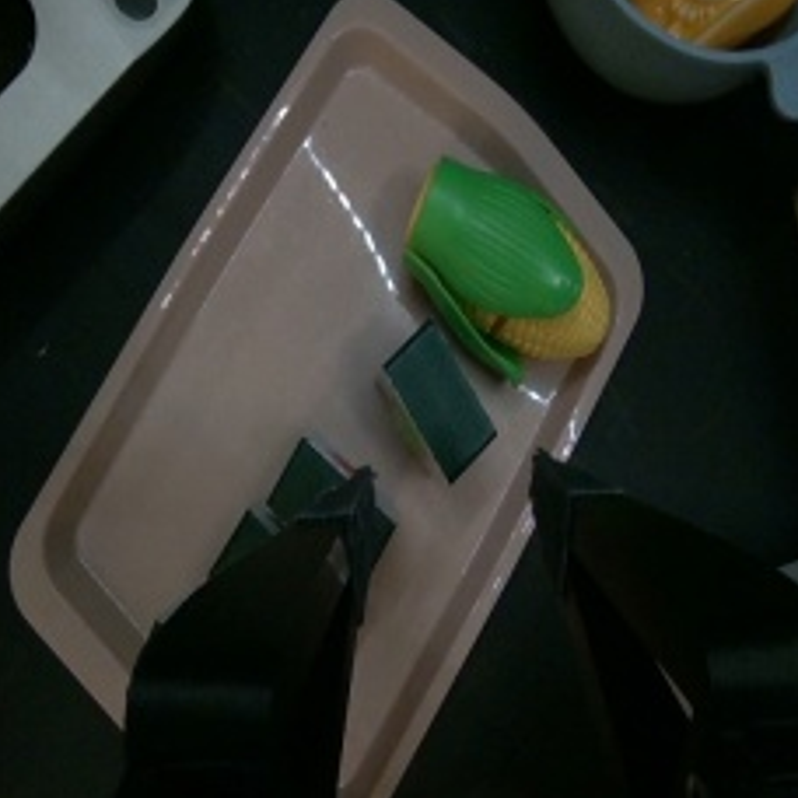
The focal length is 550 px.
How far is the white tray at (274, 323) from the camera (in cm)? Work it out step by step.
True span ≈ 15.3 cm
Opposite edges: (147, 308), (529, 527)
Span in the image = √((529 − 147)² + (527 − 308)²) = 440 px
Distance = focal length × true span ÷ span in the image = 550 × 15.3 ÷ 440 = 19.1 cm
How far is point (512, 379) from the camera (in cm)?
20.4
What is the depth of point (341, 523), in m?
0.112
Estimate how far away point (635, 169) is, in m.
0.231
